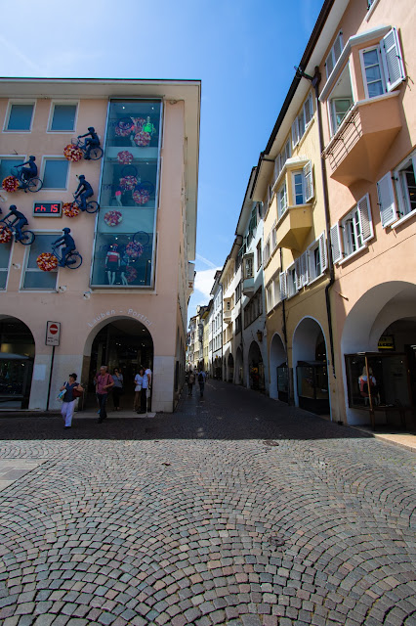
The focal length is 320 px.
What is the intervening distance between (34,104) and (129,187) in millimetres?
6847

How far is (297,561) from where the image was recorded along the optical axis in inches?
122

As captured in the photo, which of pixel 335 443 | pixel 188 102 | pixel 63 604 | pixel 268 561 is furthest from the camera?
pixel 188 102

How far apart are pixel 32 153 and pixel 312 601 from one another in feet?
60.5

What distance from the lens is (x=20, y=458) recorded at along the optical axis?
6.43m

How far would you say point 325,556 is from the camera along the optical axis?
3.20 m

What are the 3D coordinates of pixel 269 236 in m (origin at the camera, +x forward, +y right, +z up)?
(21.00, 3.96, 4.98)

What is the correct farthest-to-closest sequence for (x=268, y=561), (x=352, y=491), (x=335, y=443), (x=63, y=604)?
1. (x=335, y=443)
2. (x=352, y=491)
3. (x=268, y=561)
4. (x=63, y=604)

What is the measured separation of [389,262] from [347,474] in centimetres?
553

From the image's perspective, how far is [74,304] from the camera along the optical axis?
1366cm

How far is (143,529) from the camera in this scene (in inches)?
144

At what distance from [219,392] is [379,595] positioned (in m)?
21.6

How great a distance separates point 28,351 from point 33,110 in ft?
39.2

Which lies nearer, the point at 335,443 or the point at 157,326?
the point at 335,443

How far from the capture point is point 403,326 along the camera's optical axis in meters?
13.4

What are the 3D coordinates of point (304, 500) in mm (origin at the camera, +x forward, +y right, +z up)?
(4520, 1344, -2614)

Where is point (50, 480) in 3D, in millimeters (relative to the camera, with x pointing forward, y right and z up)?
(5172, -2522, -2679)

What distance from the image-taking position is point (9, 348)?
1639 cm

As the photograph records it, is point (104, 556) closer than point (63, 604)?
No

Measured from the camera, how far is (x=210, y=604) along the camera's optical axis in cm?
250

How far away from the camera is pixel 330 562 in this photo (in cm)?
309

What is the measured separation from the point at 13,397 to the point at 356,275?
13551 millimetres

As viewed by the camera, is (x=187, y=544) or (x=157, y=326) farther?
(x=157, y=326)
